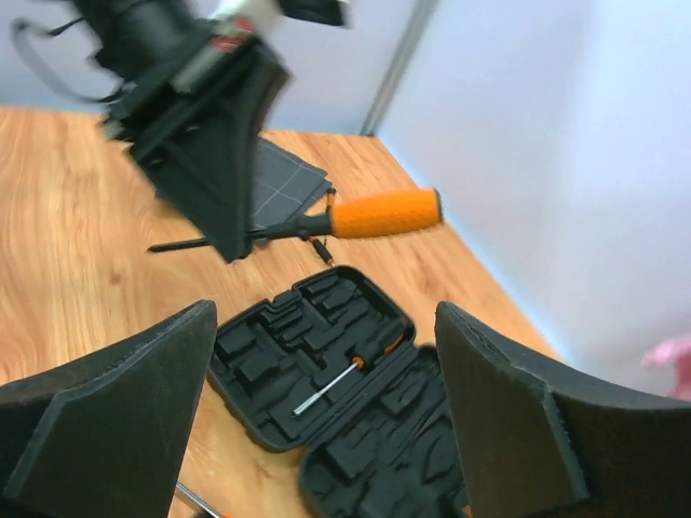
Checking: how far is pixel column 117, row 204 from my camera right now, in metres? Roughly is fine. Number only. 0.55
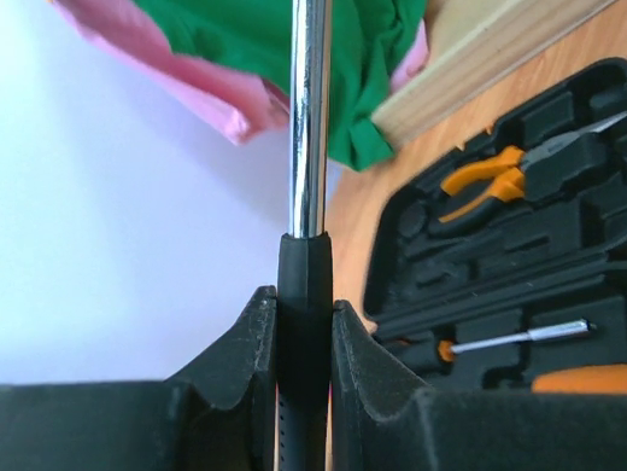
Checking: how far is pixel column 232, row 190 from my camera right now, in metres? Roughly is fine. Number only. 0.68
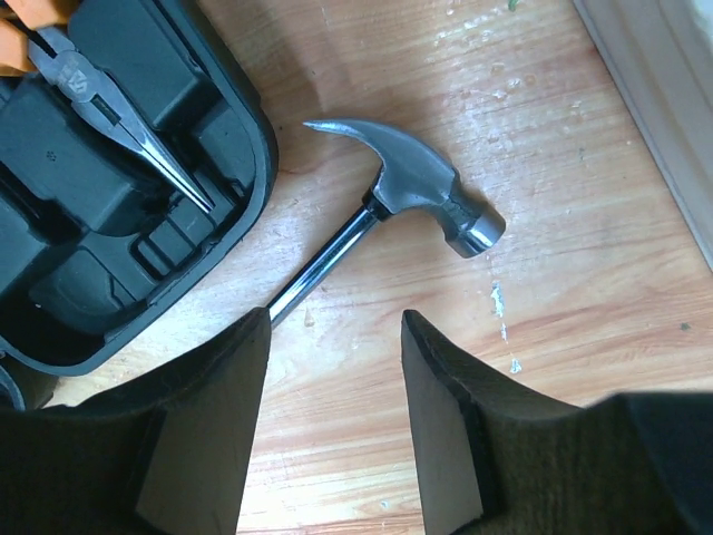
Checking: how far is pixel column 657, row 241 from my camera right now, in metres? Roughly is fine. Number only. 0.16
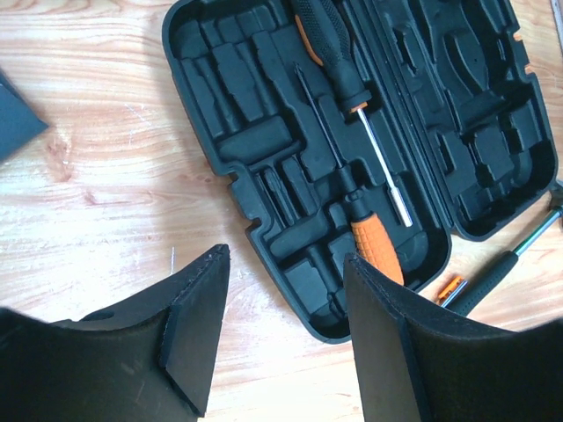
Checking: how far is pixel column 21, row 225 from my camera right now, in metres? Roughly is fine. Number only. 0.21
